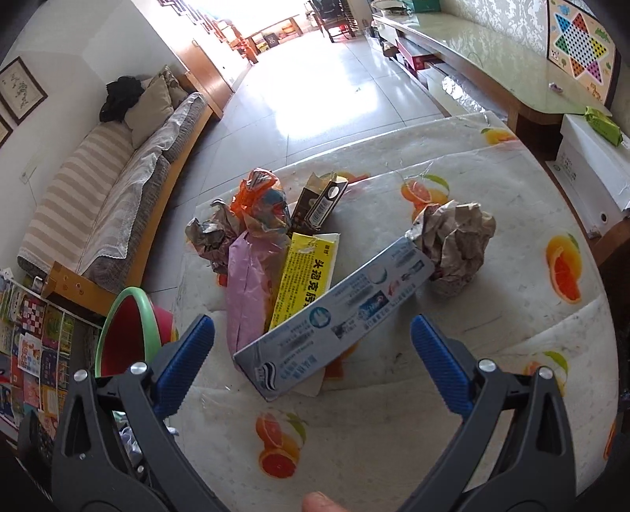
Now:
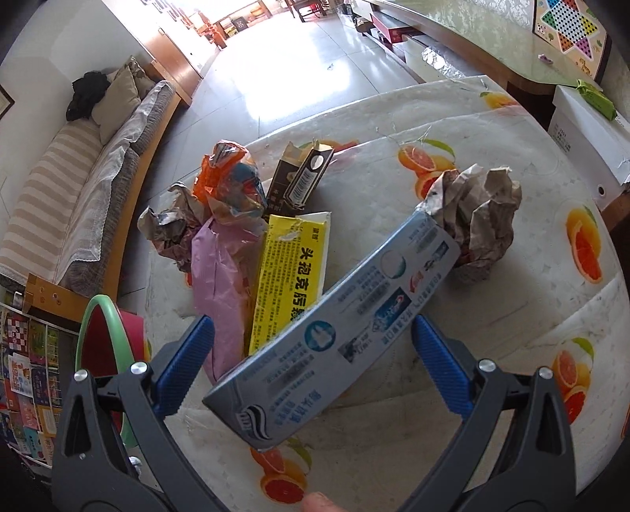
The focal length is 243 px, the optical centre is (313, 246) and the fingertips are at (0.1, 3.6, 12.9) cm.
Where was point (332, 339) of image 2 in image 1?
[328, 320]
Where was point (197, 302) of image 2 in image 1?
[230, 295]
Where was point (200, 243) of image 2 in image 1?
[236, 250]
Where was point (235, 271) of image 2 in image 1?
[263, 273]
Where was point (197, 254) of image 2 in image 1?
[233, 258]
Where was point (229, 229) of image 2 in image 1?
[259, 241]
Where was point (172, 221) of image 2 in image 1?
[213, 230]
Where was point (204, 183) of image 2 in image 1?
[241, 202]
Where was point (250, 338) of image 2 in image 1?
[269, 324]
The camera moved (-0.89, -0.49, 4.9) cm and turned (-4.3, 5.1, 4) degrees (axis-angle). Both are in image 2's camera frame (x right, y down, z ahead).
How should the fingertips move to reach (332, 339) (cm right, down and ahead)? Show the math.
Match in image 1: (328, 320)
Lens distortion: small
Without the rotation = (328, 320) rotated by (4.3, -5.1, -4) degrees = (311, 300)
Parallax in y = 300 - 339 = -39 px
Pixels from centre = 300 - 246 = 54 px
Depth = (focal length × move down - pixels from centre × move ahead) / parallax = (243 × (-0.49) - 54 × 4.9) / (-39) = (-119.07 - 264.6) / (-39) = -383.67 / (-39) = 9.8 cm
Right of the camera ≈ 0.8 cm
Down from the camera ≈ 4.0 cm
From the fingertips = (right, down, depth) - fingertips = (0.8, 4.0, 9.8) - (0.1, 3.6, 12.9) = (0.7, 0.4, -3.1) cm
Would closing now pinch that exact spot? maybe
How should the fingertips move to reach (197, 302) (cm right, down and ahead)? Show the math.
Match in image 1: (230, 295)
Lens distortion: too large to triangulate
Depth ≈ 15.0 cm
Right of the camera ≈ -7.9 cm
Down from the camera ≈ 3.8 cm
From the fingertips = (right, down, depth) - fingertips = (-7.9, 3.8, 15.0) - (0.1, 3.6, 12.9) = (-8.0, 0.2, 2.1) cm
Would closing now pinch that exact spot? no
